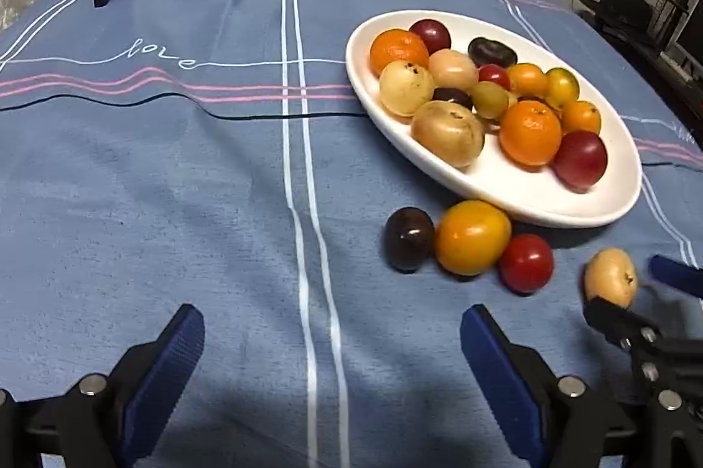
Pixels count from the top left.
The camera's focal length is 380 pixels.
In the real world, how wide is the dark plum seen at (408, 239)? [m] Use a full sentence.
The width of the dark plum seen at (408, 239) is 0.025 m.
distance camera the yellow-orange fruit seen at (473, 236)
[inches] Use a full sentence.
From the lens, the yellow-orange fruit seen at (473, 236) is about 6.8 in away.
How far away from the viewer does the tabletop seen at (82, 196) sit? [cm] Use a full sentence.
The camera is separated from the tabletop seen at (82, 196) by 18.9 cm.
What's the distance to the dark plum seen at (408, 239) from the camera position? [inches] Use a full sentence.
The estimated depth of the dark plum seen at (408, 239) from the camera is 7.1 in.
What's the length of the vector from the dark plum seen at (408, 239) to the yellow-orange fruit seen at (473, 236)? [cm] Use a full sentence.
As the crow flies, the dark plum seen at (408, 239) to the yellow-orange fruit seen at (473, 236) is 3.2 cm.
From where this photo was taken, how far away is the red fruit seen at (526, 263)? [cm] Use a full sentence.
In camera coordinates, the red fruit seen at (526, 263) has a depth of 17.2 cm.
